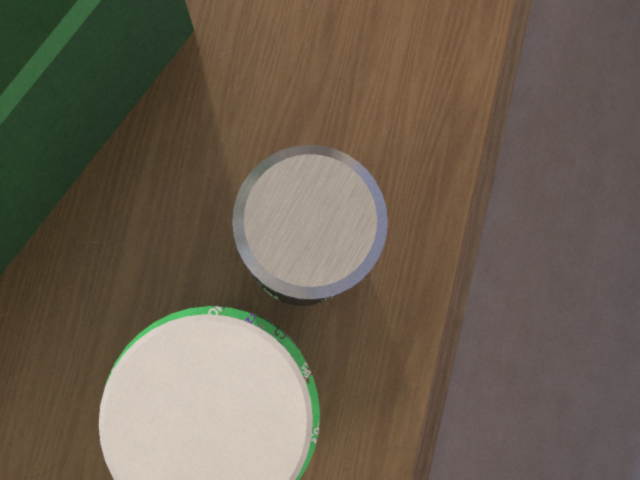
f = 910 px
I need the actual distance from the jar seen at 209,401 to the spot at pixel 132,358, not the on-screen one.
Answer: roughly 2.9cm
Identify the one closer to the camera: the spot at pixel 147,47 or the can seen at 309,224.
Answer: the can seen at 309,224
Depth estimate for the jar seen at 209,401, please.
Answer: roughly 30.0cm
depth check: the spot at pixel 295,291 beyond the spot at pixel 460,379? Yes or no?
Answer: no
